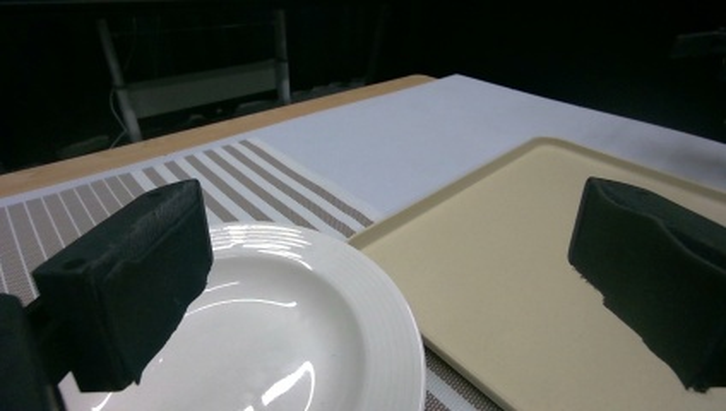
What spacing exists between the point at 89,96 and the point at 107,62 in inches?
6.06

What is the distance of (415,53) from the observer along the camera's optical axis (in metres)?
1.209

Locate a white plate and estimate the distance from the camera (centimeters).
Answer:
(283,341), 22.3 centimeters

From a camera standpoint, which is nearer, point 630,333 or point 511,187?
point 630,333

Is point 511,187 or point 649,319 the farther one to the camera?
point 511,187

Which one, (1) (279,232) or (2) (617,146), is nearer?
(1) (279,232)

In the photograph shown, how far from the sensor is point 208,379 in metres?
0.201

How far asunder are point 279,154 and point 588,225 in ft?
1.287

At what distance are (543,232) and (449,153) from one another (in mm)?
171

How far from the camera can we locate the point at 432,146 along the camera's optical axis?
48.4 cm

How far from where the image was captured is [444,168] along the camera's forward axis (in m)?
0.435

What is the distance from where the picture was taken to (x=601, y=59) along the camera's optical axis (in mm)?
751

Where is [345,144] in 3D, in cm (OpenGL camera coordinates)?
(-2.3, 7.8, -47.2)

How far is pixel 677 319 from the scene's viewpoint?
0.065m

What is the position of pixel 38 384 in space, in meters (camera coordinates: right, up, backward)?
(-0.039, -0.021, -0.044)

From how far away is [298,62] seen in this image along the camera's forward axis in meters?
2.061

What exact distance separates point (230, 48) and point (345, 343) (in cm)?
186.3

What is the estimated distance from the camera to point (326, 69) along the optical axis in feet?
7.172
